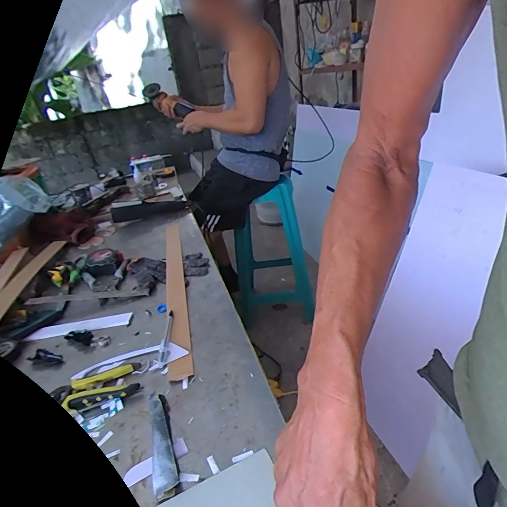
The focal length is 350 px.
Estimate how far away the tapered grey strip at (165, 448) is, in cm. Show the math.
Edges: (159, 393), (162, 502)
Real size across the line of sight ~ 13.2 cm
Apparent size = sqrt((162 - 159)**2 + (502 - 393)**2) = 109 px
Depth = focal length * real size / apparent size = 350 * 13.2 / 109 = 42.4 cm
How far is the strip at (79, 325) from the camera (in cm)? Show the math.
Edges: (28, 335), (131, 318)
Real size across the line of sight ~ 20.1 cm
Apparent size = sqrt((131 - 28)**2 + (335 - 318)**2) = 104 px
Depth = focal length * real size / apparent size = 350 * 20.1 / 104 = 67.6 cm
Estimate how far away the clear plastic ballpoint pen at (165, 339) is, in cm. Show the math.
Edges: (170, 311), (161, 368)
Real size across the line of sight ~ 9.9 cm
Apparent size = sqrt((170 - 161)**2 + (368 - 311)**2) = 58 px
Depth = focal length * real size / apparent size = 350 * 9.9 / 58 = 59.7 cm
